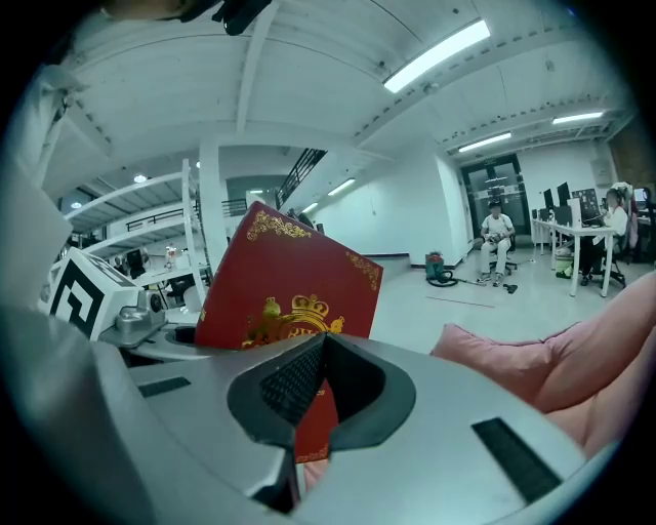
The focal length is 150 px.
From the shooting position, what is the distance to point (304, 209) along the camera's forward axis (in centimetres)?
605.0

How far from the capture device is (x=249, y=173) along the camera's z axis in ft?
18.33

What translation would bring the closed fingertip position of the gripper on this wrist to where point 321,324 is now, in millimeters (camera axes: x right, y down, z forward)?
(-1, 15, 46)

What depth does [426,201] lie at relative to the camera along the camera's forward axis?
273.6 centimetres

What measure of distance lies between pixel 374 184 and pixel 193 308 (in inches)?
168.86

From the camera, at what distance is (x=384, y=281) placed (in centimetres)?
287.9

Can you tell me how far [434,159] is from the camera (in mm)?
2363

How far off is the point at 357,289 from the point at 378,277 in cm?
3.5

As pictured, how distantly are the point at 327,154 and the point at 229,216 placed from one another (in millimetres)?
5700

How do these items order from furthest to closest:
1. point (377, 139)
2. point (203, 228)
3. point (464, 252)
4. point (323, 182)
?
point (323, 182)
point (464, 252)
point (377, 139)
point (203, 228)

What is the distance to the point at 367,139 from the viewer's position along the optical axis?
222.3cm

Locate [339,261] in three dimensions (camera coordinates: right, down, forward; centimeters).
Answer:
(1.2, 0.3, 16.6)

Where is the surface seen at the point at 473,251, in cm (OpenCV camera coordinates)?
(378.2, -20.2, 319.2)

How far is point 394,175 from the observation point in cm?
318.0

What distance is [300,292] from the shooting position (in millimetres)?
145

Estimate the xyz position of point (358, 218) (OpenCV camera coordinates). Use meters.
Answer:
(0.875, -1.217, 4.508)

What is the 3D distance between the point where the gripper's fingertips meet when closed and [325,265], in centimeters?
7.0

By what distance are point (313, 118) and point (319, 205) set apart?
168.29 inches

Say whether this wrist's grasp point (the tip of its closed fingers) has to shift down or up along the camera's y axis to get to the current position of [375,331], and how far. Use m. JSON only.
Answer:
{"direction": "down", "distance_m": 0.685}

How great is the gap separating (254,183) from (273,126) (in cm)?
598.4

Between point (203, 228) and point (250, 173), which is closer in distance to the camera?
point (203, 228)

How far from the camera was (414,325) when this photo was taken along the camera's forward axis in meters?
1.38

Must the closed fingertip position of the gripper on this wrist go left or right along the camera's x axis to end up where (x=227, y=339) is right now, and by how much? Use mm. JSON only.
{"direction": "left", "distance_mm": 80}

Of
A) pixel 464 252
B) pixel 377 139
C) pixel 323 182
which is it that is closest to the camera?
pixel 377 139

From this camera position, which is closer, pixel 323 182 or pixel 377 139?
pixel 377 139

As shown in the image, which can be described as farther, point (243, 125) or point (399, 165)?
point (399, 165)

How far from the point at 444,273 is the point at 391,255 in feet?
5.50
